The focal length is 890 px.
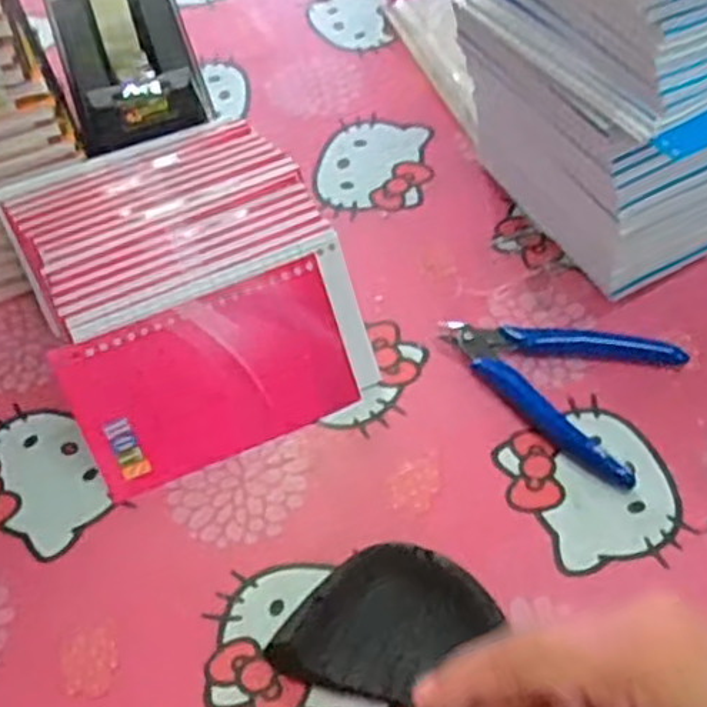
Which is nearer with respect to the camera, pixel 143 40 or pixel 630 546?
pixel 630 546

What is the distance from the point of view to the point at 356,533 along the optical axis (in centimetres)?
41.1

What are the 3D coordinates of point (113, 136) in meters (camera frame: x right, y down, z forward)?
(-0.124, -0.112, 0.467)

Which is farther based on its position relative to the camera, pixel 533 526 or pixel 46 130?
pixel 46 130

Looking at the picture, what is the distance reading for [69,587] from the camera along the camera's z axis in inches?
16.00

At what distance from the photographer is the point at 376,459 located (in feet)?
1.424

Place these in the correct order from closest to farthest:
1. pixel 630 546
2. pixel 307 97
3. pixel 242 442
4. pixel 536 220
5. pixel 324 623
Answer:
pixel 324 623, pixel 630 546, pixel 242 442, pixel 536 220, pixel 307 97

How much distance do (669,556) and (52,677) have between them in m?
0.272

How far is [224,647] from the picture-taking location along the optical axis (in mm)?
383

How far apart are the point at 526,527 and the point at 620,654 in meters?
0.151

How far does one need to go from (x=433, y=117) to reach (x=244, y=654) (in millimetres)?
360

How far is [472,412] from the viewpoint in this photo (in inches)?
17.52

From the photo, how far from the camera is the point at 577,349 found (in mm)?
462

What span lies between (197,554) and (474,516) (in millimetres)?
129

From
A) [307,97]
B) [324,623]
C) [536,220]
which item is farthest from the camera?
[307,97]

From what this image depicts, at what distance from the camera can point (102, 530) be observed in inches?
16.60

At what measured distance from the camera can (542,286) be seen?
494 mm

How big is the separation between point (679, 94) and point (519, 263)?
145 mm

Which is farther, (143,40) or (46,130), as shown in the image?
(143,40)

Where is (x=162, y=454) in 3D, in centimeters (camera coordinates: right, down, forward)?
(-9.1, 4.8, 42.9)

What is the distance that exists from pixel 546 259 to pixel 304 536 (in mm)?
212

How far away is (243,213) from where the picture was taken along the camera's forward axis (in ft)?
1.452

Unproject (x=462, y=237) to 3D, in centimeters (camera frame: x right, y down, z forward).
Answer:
(6.3, -6.7, 51.8)
